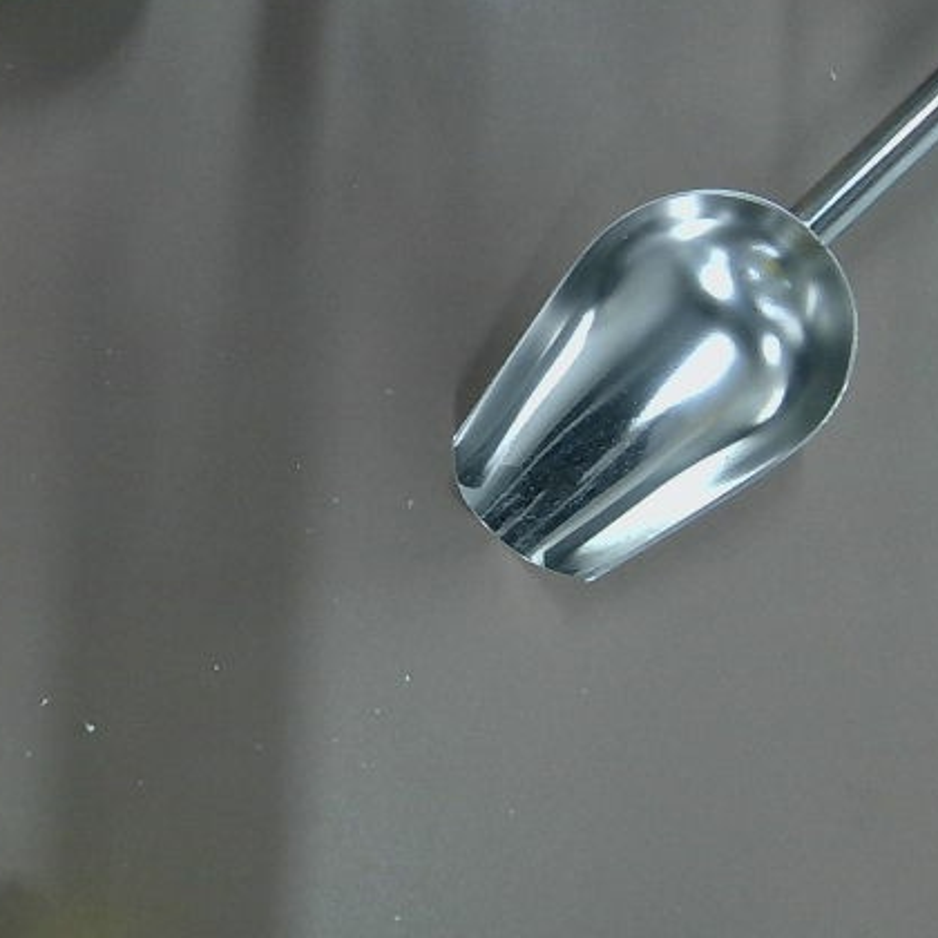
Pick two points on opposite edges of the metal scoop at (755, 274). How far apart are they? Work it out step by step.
True size ≈ 8.4 cm
Opposite edges: (700, 189), (839, 403)
Size in pixels = √((839 - 700)² + (403 - 189)²) = 255 px
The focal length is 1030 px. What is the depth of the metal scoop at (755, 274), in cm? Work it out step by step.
Depth = focal length × true size / size in pixels = 1030 × 8.4 / 255 = 33.9 cm
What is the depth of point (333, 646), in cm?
37.8
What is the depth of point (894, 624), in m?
0.37
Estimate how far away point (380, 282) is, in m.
0.38
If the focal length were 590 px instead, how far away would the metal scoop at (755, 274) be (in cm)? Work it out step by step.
Depth = focal length × true size / size in pixels = 590 × 8.4 / 255 = 19.4 cm
